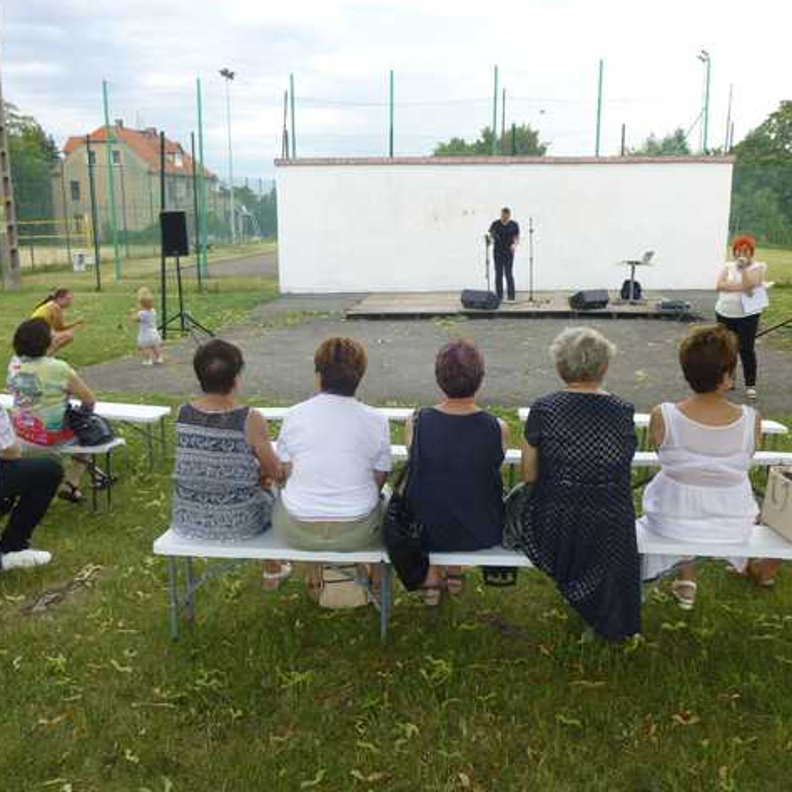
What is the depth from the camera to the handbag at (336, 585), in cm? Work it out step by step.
Edge pixels: (311, 589), (368, 589)
Physical span across the view ~ 25.9 cm
Apparent span = 368 - 311 = 57 px
Focal length ~ 800 px
Depth = focal length * physical span / apparent span = 800 * 25.9 / 57 = 363.5 cm
